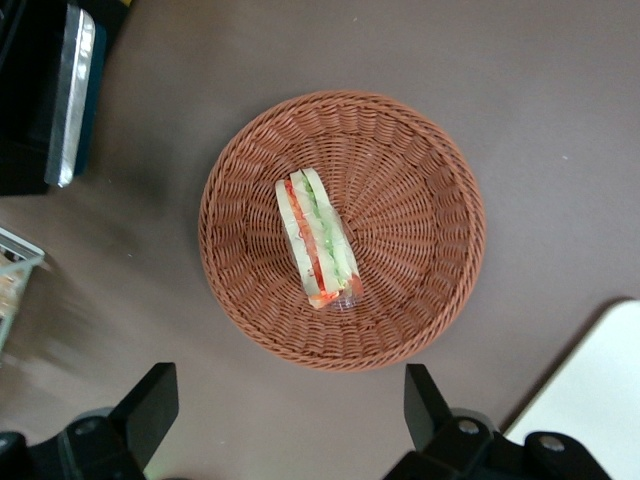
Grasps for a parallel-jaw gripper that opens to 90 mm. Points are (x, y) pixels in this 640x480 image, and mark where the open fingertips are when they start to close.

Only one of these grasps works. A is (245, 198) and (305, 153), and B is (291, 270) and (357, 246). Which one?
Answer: B

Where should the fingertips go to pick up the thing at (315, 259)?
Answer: [[281, 268], [362, 236]]

